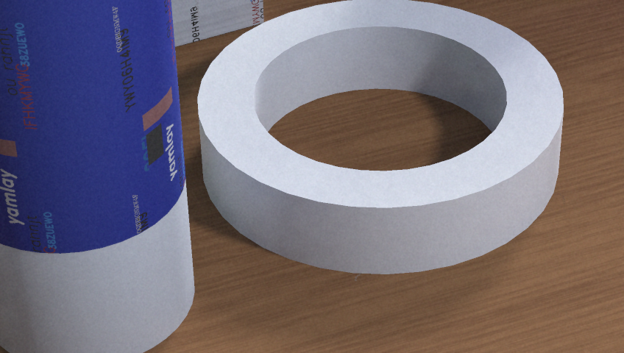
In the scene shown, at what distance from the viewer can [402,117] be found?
0.537 m

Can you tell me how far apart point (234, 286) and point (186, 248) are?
0.082 feet

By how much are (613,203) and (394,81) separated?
0.088m

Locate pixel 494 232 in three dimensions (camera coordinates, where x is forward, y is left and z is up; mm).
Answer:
(480, -52, -16)

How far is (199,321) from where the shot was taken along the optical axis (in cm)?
46.2

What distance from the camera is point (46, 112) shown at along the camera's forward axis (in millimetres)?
398

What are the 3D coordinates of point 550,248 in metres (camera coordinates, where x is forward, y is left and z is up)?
(0.484, -0.068, -0.021)

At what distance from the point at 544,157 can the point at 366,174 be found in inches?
2.06

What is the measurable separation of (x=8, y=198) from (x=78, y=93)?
38 mm

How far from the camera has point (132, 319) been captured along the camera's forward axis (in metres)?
0.444

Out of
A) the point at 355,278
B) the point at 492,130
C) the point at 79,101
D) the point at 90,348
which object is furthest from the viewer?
the point at 492,130

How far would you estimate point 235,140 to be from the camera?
488 millimetres

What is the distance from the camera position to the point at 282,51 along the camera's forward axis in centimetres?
52.5

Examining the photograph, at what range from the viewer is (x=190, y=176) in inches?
20.25

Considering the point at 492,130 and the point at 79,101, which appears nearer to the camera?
the point at 79,101

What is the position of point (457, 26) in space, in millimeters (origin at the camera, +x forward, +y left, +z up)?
(534, -46, 47)

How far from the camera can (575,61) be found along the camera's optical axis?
56.0 cm

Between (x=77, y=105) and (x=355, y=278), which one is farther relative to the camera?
(x=355, y=278)

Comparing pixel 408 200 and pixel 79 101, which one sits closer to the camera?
pixel 79 101

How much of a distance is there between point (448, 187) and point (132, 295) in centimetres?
9.4

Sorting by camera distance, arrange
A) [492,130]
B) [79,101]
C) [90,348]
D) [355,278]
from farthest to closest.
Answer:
[492,130] → [355,278] → [90,348] → [79,101]

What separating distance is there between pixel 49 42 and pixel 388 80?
0.182 metres

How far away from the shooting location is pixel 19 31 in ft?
1.259
